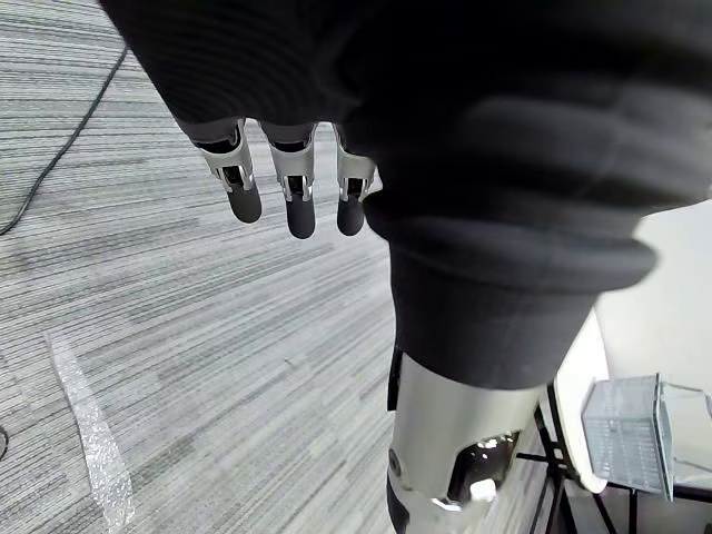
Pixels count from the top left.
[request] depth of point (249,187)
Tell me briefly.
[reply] About 0.158 m.
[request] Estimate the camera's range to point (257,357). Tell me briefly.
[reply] Its depth is about 0.649 m.
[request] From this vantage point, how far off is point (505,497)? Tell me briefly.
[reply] It's roughly 1.244 m from the lens.
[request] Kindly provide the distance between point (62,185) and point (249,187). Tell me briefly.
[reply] Estimated: 0.524 m.
